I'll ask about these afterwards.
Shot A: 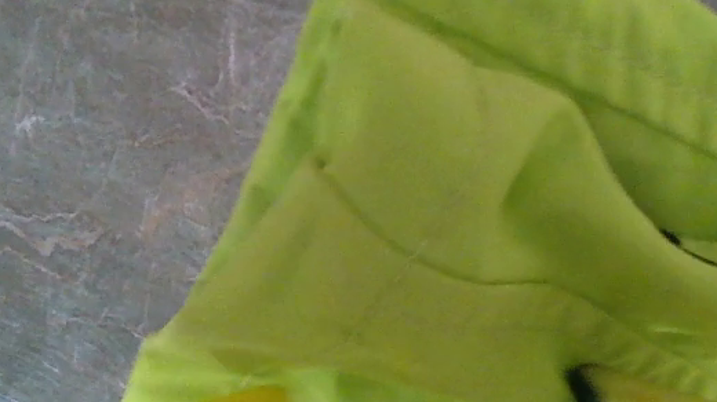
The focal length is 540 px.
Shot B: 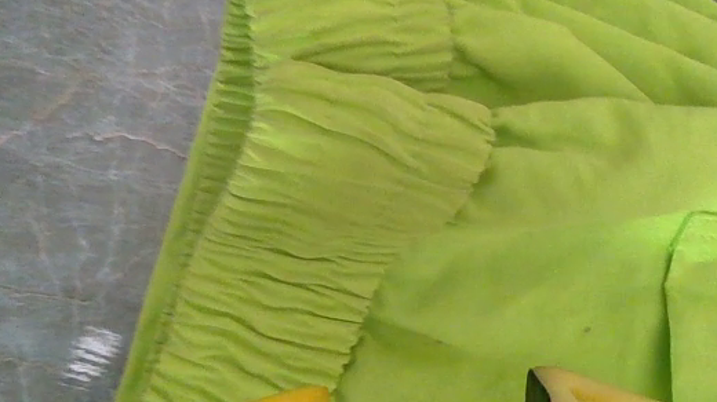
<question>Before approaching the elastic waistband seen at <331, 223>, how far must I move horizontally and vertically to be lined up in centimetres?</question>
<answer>2.5 cm left; 0.4 cm up</answer>
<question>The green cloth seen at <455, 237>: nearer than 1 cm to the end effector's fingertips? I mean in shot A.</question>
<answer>no</answer>
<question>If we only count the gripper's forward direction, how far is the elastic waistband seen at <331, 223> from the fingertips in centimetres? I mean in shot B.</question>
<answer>5.6 cm</answer>
